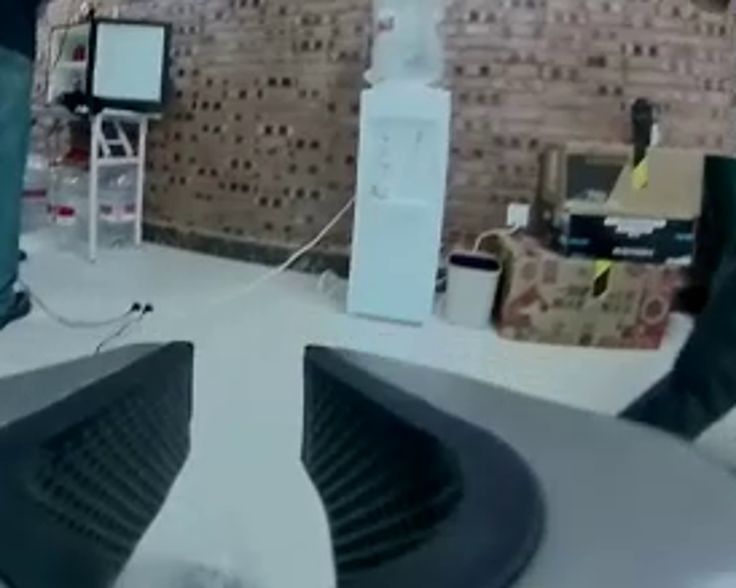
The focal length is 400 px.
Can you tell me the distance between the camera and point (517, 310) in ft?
4.961

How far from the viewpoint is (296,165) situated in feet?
6.205

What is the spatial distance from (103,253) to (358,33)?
1.726m

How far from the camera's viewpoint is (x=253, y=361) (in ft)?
3.982

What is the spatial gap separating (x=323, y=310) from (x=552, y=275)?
835 millimetres

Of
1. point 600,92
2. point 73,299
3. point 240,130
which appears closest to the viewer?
point 73,299

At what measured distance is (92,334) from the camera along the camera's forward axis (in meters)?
1.125

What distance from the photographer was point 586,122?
5.388 feet

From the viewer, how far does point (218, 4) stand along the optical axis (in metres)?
1.635

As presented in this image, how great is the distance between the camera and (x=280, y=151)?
1.878 m

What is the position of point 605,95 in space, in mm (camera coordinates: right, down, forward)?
(1086, -767, 1592)

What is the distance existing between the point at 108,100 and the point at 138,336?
1.235m

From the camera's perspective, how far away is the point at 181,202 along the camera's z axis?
205.4 centimetres

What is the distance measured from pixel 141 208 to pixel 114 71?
0.797 meters

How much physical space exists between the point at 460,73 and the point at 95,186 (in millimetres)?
1810

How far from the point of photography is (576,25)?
1.502 m

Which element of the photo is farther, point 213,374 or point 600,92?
point 600,92

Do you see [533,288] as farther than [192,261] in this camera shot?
No

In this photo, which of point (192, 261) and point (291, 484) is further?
point (192, 261)

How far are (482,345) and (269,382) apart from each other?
0.755 metres

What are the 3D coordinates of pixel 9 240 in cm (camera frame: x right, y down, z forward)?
(-104.3, -8.3, 90.7)

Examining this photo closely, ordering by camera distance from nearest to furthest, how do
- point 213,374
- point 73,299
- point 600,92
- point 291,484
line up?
point 291,484 < point 213,374 < point 73,299 < point 600,92

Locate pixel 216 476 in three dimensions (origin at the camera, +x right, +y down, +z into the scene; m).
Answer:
(-0.275, 0.376, 0.785)
